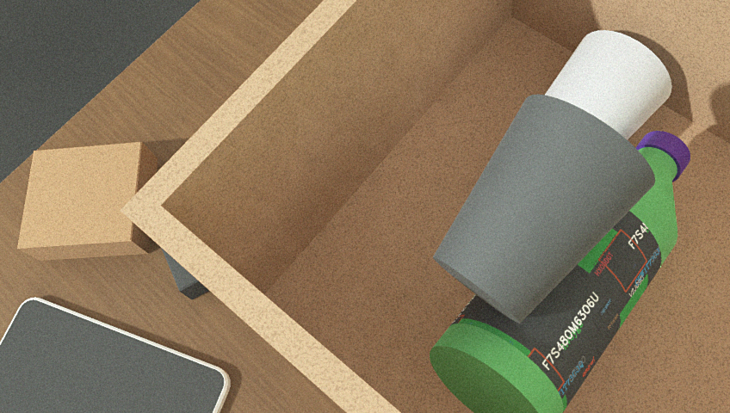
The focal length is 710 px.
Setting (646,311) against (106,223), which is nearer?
(646,311)

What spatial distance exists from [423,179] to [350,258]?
0.242ft

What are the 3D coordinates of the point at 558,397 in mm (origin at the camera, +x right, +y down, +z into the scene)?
(89, 89, 329)

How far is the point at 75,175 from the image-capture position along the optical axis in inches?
19.44

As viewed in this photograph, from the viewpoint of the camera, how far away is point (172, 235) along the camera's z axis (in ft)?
1.018

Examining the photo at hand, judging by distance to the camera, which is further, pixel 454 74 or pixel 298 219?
pixel 454 74

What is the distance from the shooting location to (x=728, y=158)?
46.3cm

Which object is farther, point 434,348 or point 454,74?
point 454,74

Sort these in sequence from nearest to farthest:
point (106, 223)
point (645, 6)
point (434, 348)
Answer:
point (434, 348) < point (645, 6) < point (106, 223)

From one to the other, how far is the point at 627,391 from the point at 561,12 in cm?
24.8

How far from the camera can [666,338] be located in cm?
42.7

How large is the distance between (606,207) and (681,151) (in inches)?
5.55

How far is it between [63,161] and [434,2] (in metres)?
0.280

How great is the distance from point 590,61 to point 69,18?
162.6 cm

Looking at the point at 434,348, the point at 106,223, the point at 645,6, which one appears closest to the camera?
the point at 434,348

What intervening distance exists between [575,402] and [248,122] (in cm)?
25.2

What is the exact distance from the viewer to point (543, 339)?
330mm

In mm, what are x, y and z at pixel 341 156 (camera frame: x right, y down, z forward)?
(-14, -31, 437)

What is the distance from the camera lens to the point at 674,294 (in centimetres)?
43.6

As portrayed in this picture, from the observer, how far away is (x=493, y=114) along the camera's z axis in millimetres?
497

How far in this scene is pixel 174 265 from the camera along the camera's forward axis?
46.4 centimetres

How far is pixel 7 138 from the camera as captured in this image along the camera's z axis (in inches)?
64.95

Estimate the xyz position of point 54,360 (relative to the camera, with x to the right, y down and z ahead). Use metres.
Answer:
(-0.204, 0.101, 0.468)
